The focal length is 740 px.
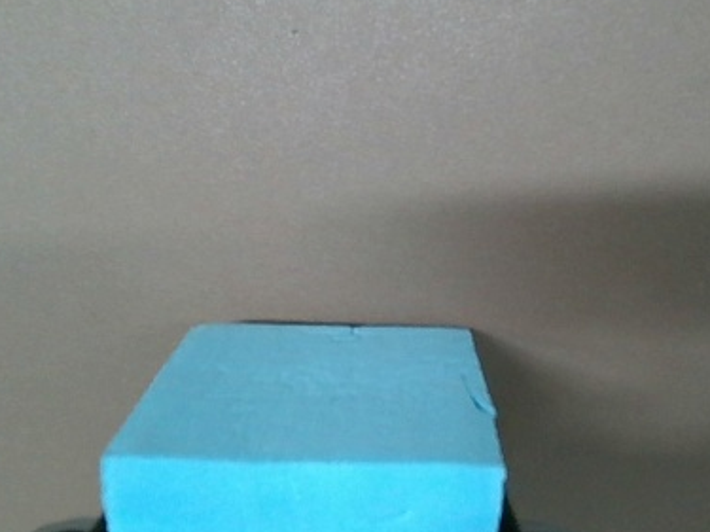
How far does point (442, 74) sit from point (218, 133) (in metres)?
0.058

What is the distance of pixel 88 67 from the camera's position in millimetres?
189

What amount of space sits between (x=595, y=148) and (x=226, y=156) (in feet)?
0.293

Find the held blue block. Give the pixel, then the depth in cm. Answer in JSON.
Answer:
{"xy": [315, 449], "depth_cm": 11.6}

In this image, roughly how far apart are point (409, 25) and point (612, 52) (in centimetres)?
4.6

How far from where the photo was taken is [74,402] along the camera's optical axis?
0.211 meters

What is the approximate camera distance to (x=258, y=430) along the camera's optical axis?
12.3 cm

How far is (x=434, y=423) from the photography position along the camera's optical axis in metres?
0.125

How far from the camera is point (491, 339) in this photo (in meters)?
0.176

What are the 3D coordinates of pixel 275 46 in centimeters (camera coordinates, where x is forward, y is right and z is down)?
(17.5, -1.9, -5.3)

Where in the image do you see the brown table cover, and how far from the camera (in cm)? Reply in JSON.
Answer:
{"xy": [370, 42], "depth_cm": 16.9}

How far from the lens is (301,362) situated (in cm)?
15.5

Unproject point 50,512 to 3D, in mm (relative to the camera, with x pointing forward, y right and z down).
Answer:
(221, -89, 72)

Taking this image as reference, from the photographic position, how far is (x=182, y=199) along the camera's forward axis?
19.0cm

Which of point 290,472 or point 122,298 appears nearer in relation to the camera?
point 290,472

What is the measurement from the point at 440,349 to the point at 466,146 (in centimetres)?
4.7

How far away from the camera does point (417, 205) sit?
0.174m

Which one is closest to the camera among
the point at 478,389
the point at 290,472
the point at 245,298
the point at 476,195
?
the point at 290,472

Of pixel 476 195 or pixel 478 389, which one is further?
pixel 476 195
